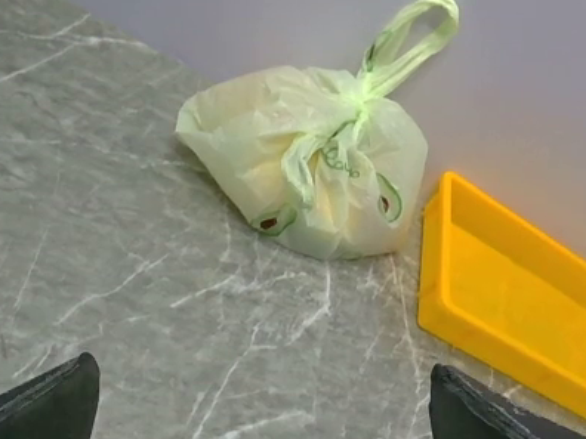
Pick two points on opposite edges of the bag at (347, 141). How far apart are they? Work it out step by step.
Actual span ≈ 22.2 cm
Edge pixels: (316, 68), (394, 250)
Span in the image = sqrt((394 - 316)^2 + (250 - 68)^2) = 198 px
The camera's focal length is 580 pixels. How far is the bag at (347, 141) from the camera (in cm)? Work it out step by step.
Distance = focal length * actual span / span in the image = 580 * 22.2 / 198 = 65.0 cm
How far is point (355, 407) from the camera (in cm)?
57.7
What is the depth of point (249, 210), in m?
0.60
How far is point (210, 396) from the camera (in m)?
0.50
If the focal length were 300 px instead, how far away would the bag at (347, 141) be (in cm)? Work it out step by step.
Distance = focal length * actual span / span in the image = 300 * 22.2 / 198 = 33.6 cm
